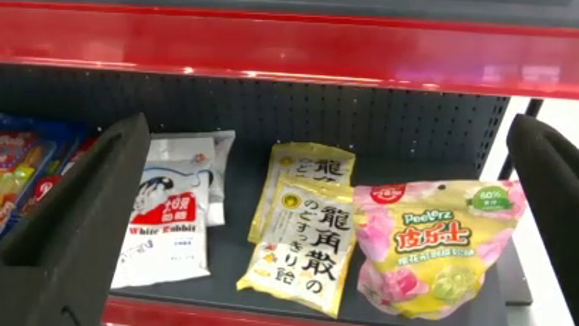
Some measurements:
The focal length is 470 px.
Q1. Ranking the yellow-green bag located at (441, 246) and point (91, 0) by distance from the camera, which comes out farther?
A1. The yellow-green bag located at (441, 246).

Q2. Distance from camera: which is greater, point (487, 302) or point (407, 0)?
A2. Point (487, 302).

Q3. Range to point (229, 185)? In inches, please. No need to be exact. Write numbers in words.
A3. Twenty-nine inches.

Q4. Who's farther from the camera here, point (154, 245) or point (105, 192)?
A4. Point (154, 245).

Q5. Tell me the distance between the camera and point (6, 178). In inches, please. No need to be exact. Write numbers in words.
A5. Twenty-eight inches.

Q6. Determine the distance from point (229, 185) to the yellow-green bag located at (441, 246). In inches, please. No need to be exact. Write numbers in words.
A6. Fourteen inches.

